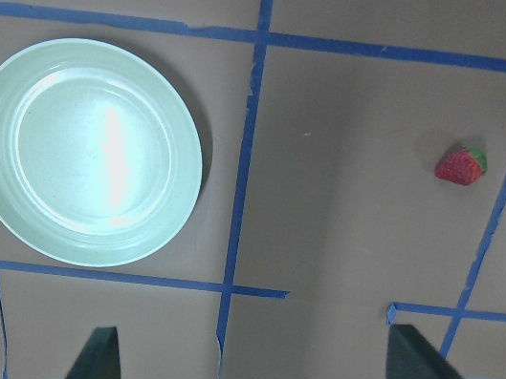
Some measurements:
From the lens, the plate at column 85, row 153 is about 39.2 cm away.
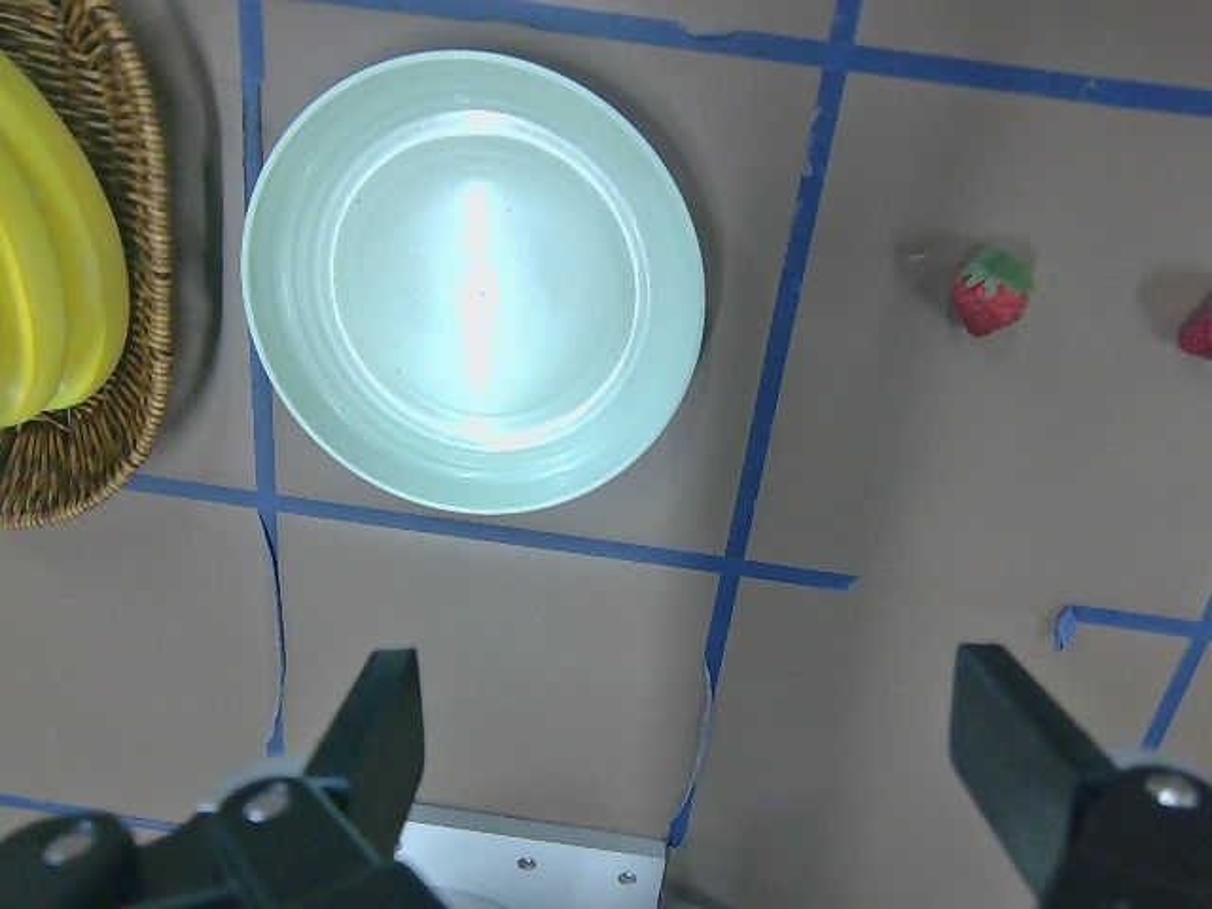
From the lens, the plate at column 474, row 264 is about 38.3 cm away.
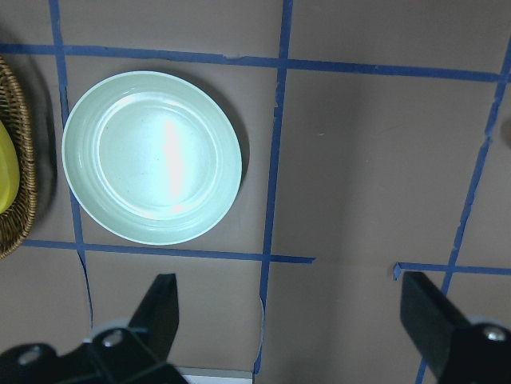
From the lens, the plate at column 152, row 156 is about 42.4 cm away.
